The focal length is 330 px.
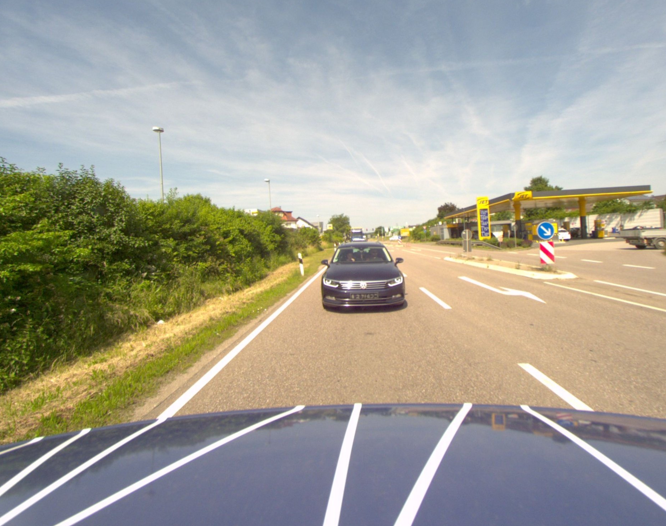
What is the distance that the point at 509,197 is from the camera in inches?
1405

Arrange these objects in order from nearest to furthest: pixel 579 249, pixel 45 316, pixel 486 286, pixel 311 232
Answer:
pixel 45 316 → pixel 486 286 → pixel 579 249 → pixel 311 232

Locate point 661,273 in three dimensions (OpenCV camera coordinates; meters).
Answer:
(12.22, 0.42, 11.16)

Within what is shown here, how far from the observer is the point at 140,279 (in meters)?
9.31

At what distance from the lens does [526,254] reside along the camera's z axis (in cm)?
2320

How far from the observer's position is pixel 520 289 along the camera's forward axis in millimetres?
9222

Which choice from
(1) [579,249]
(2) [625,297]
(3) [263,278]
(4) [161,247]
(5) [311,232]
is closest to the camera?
(2) [625,297]

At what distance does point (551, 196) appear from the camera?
3508 cm

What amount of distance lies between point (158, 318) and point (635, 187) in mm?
47848

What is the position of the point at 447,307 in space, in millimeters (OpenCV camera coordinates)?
(2744, 1047, 7551)

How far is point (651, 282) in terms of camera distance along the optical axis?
954cm

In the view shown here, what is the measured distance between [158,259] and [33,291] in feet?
14.5

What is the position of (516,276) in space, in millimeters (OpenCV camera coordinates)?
(6731, 489, 11387)

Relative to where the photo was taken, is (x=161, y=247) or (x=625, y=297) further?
(x=161, y=247)

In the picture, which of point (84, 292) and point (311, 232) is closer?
point (84, 292)

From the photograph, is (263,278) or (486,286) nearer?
(486,286)

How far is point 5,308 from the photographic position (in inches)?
213

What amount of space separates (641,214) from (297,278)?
188 ft

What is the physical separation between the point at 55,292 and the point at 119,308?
2083mm

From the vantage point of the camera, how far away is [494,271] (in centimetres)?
1321

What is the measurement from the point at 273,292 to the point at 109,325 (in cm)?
432

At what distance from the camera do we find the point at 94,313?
7.94 meters

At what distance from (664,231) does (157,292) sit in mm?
28234
